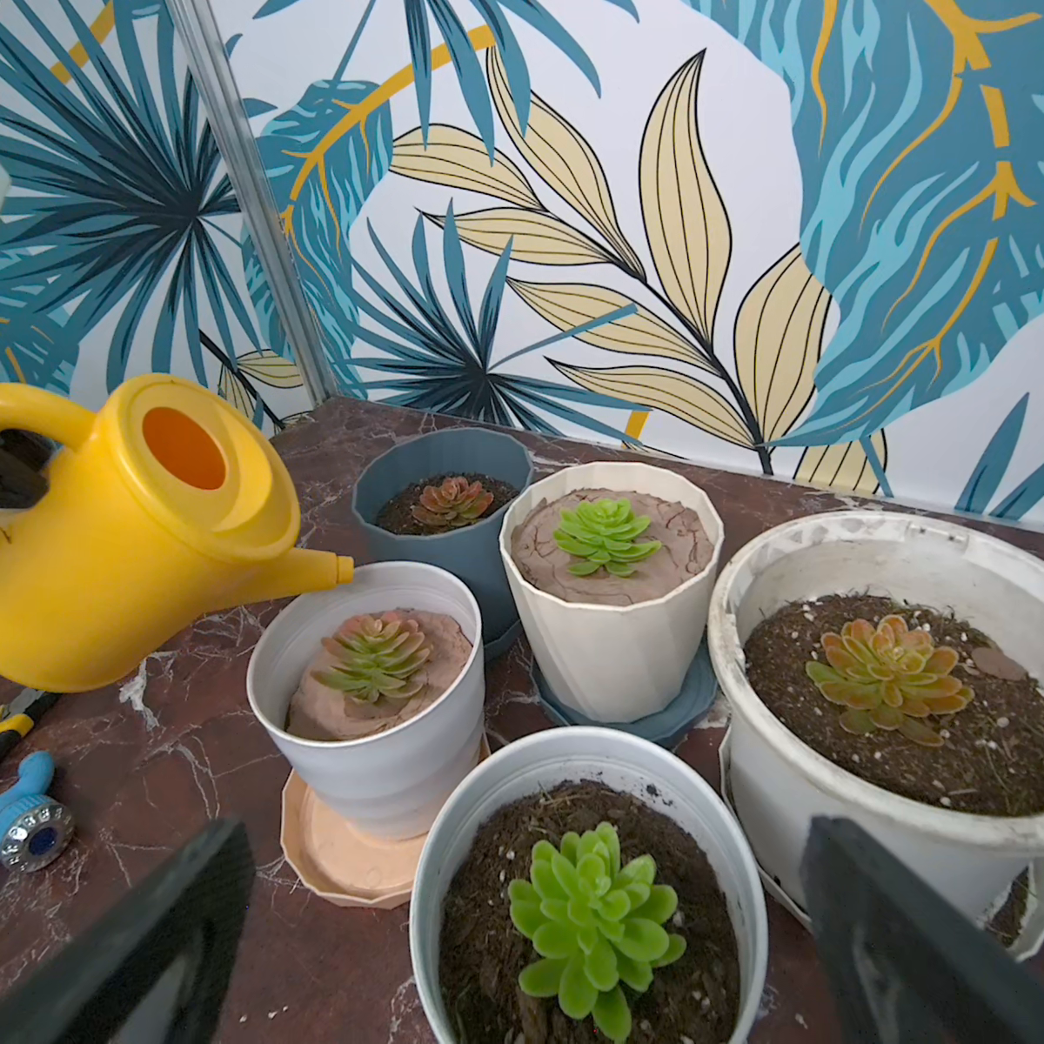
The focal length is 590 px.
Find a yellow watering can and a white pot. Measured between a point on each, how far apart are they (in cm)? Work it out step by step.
Yellow watering can: pixel (157, 538), depth: about 23.5 cm
White pot: pixel (558, 755), depth: about 27.5 cm
Gap across the image: about 18.9 cm
Depth gap = 27.5 - 23.5 = 4.0 cm
Straight-line distance = sqrt(gap across the image^2 + depth gap^2) = sqrt(18.9^2 + 4.0^2) = 19.3 cm
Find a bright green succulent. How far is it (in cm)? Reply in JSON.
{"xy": [592, 907], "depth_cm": 21.1}
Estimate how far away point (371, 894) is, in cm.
34.2
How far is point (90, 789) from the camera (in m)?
0.424
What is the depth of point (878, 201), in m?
0.462
